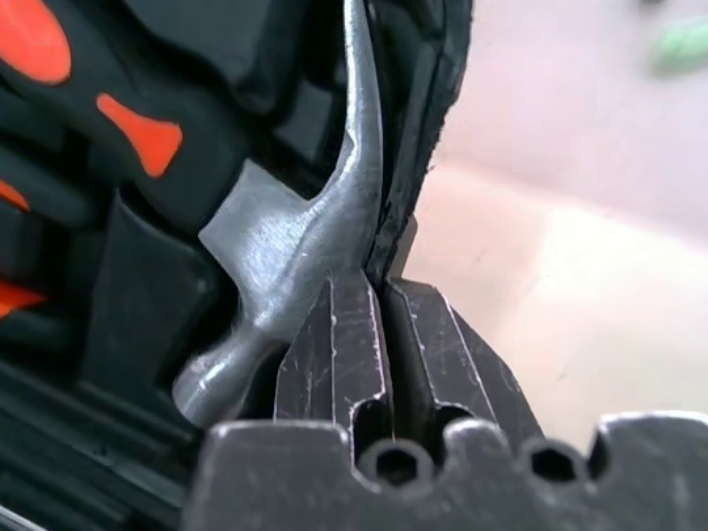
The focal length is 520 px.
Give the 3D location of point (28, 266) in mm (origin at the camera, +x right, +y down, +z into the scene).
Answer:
(-97, 0, 152)

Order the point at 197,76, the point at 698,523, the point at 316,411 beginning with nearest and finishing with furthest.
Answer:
the point at 698,523 < the point at 316,411 < the point at 197,76

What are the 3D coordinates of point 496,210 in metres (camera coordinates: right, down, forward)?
(0.061, -0.024, 0.226)

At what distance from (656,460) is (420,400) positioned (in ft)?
0.087

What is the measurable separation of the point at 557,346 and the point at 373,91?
0.132m

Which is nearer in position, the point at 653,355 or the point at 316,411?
the point at 316,411

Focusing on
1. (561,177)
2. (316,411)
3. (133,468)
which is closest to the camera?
(316,411)

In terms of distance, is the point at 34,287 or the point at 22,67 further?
the point at 34,287

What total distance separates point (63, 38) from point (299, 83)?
0.056m

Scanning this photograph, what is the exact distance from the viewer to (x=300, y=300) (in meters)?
0.111

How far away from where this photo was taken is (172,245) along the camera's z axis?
0.415ft

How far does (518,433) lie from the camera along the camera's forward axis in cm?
6.2

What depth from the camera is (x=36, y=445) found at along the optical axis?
14.4 cm

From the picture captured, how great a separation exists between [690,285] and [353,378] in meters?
0.192

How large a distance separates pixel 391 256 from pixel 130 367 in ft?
0.273

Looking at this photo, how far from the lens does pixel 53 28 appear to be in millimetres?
120

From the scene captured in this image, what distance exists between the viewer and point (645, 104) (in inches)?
10.55

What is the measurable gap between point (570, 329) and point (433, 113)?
130 millimetres

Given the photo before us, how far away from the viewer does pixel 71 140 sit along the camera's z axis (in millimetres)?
140

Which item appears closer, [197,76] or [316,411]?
[316,411]

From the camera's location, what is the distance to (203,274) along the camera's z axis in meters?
0.125

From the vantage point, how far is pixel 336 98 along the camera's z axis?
0.383ft

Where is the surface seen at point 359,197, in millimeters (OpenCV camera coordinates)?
(1, -13, 103)
